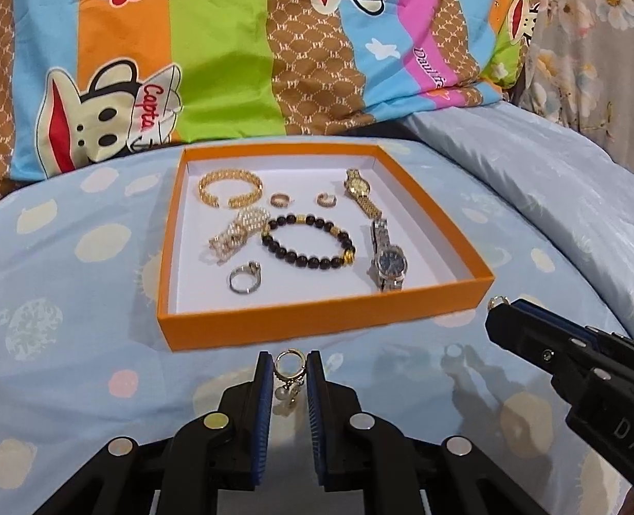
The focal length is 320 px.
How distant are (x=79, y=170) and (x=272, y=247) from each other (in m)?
0.282

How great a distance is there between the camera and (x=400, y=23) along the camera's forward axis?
47.7 cm

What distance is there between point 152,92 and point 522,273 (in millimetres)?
476

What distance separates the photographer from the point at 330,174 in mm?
323

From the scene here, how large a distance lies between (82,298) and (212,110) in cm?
31.3

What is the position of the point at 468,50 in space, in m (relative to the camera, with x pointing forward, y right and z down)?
(0.570, 0.369, -0.494)

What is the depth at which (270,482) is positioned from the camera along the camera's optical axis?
11.3cm

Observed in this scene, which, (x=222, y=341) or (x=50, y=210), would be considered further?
(x=50, y=210)

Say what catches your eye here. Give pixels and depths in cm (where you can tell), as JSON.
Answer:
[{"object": "pearl bracelet", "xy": [234, 236]}, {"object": "striped cartoon-monkey quilt", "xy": [185, 46], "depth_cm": 33.4}, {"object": "gold bracelet", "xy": [229, 187]}, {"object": "orange box", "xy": [319, 329], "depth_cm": 17.0}, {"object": "black bead bracelet", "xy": [308, 243]}, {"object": "silver watch", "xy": [386, 258], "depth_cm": 21.1}]

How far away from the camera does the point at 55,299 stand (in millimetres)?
162

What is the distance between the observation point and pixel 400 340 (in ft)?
0.589

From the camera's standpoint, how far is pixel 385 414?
0.144 metres

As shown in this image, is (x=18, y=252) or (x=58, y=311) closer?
(x=58, y=311)

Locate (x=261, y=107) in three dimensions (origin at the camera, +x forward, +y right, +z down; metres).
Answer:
(0.394, -0.071, -0.207)

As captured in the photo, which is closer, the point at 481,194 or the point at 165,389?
the point at 165,389

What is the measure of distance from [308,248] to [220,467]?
0.182 m

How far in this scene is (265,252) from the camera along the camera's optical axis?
22.3 centimetres

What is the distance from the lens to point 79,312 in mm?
160
